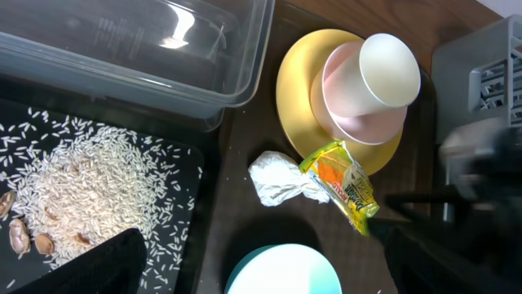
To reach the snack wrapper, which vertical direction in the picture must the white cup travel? Down.
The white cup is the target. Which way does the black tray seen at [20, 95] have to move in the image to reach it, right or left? Right.
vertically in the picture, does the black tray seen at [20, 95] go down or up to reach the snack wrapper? Down.
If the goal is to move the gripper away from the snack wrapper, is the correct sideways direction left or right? Left.
